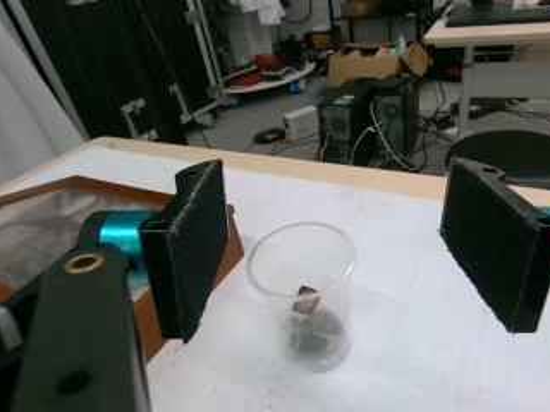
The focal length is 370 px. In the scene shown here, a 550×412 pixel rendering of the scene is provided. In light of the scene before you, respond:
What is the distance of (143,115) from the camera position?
2.139 metres

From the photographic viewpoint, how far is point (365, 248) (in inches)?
14.50

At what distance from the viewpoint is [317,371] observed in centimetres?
26.8

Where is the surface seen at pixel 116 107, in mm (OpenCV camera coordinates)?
(-824, -517, 2021)

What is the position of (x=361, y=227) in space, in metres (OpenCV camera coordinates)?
(0.094, 0.023, 0.396)

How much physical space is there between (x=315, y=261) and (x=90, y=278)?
218 mm

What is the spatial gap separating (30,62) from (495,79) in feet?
6.526

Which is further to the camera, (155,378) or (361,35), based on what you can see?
(361,35)

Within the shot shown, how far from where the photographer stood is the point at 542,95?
145.5 cm

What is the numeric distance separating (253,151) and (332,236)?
2001 mm

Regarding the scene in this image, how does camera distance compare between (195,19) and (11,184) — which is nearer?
(11,184)

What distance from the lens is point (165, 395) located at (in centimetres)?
28.2

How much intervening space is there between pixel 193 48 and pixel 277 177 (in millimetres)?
2268

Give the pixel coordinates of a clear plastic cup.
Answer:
(301,292)

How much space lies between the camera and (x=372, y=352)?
0.273 meters

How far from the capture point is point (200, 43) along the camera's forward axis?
2.533 metres

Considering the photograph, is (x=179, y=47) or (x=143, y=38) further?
(x=179, y=47)

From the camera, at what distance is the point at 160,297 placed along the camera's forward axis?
0.078 metres
